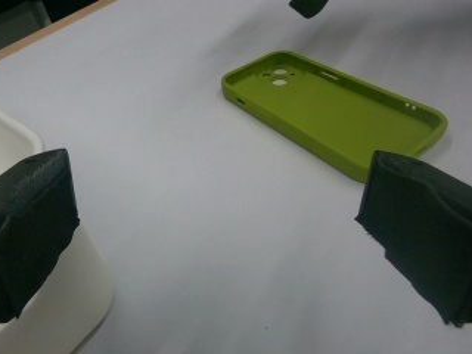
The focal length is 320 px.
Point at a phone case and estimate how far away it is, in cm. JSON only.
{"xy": [342, 117], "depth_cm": 23.8}
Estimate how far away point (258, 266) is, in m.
0.166
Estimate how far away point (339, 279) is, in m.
0.156
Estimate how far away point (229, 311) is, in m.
0.152
